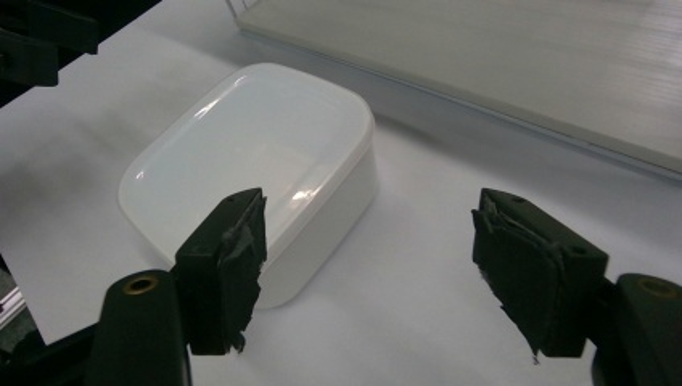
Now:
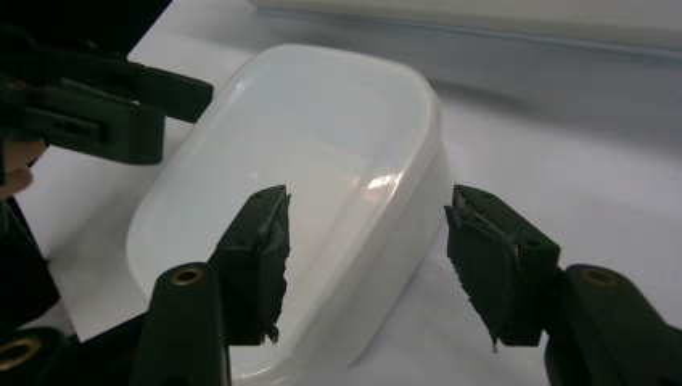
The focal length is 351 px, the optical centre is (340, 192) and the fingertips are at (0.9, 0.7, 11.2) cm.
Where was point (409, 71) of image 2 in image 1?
[357, 97]
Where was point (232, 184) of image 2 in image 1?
[211, 161]
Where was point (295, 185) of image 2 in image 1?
[258, 170]
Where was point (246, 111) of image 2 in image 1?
[229, 110]
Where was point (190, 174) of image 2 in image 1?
[178, 147]
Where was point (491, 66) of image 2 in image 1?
[415, 110]
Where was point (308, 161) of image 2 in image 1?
[271, 153]
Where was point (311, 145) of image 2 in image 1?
[275, 142]
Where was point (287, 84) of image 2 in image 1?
[265, 94]
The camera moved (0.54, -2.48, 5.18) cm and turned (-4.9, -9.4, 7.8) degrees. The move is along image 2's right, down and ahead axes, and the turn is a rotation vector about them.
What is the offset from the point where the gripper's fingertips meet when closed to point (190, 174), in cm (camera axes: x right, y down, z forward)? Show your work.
Match in image 1: (178, 147)
Lens distortion: small
Without the rotation = (178, 147) rotated by (4.9, 9.4, -7.8) degrees = (236, 137)
Disparity in x = 236 - 190 = 46 px
Pixels from centre = 236 - 340 = -104 px
Depth = (focal length * move right - pixels from centre * move ahead) / disparity = (351 * 0.54 - (-104) * 5.18) / 46 = (189.54 - (-538.72)) / 46 = 728.26 / 46 = 15.8 cm
Right of the camera = (x - centre x) * depth / focal length = (190 - 340) * 15.8 / 351 = -6.8 cm
Down from the camera = (y - centre y) * depth / focal length = (174 - 192) * 15.8 / 351 = -0.8 cm
Offset = (right, down, depth) - fingertips = (-6.8, -0.8, 15.8) - (0.9, 0.7, 11.2) = (-7.7, -1.5, 4.6) cm
Would the fingertips close on that exact spot? no
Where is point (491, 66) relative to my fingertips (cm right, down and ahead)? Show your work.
Match in image 1: (415, 110)
Lens distortion: small
Without the rotation = (415, 110) rotated by (4.9, 9.4, -7.8) degrees = (466, 58)
Disparity in x = 466 - 491 = -25 px
Pixels from centre = 466 - 340 = 126 px
Depth = (focal length * move right - pixels from centre * move ahead) / disparity = (351 * 0.54 - 126 * 5.18) / (-25) = (189.54 - 652.68) / (-25) = -463.14 / (-25) = 18.5 cm
Right of the camera = (x - centre x) * depth / focal length = (491 - 340) * 18.5 / 351 = 8.0 cm
Down from the camera = (y - centre y) * depth / focal length = (66 - 192) * 18.5 / 351 = -6.6 cm
Offset = (right, down, depth) - fingertips = (8.0, -6.6, 18.5) - (0.9, 0.7, 11.2) = (7.1, -7.3, 7.3) cm
Would the fingertips close on that exact spot? no
